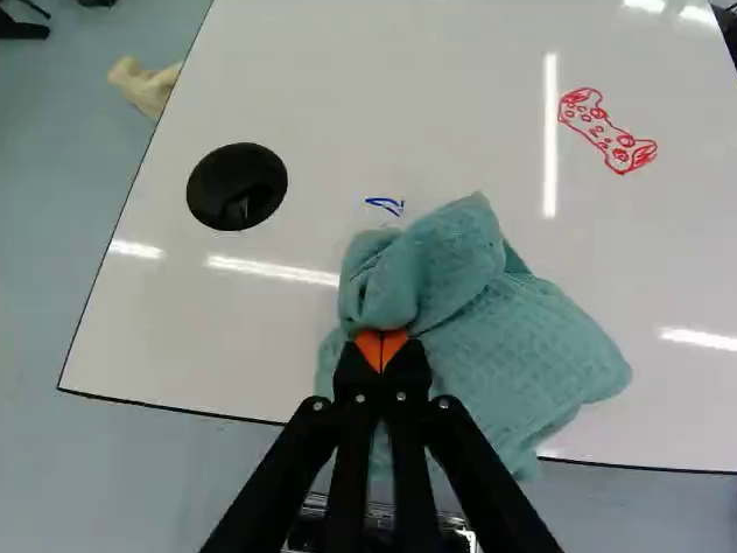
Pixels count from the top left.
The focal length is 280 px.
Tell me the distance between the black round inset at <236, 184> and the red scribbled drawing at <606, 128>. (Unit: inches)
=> Approx. 13.8 inches
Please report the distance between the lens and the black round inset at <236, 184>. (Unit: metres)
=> Approx. 0.254 metres
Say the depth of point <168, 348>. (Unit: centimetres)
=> Approx. 21.4 centimetres
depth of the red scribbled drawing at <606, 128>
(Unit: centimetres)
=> Approx. 25.6 centimetres
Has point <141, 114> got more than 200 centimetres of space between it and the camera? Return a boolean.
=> False
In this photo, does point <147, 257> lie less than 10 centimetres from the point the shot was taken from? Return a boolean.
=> False
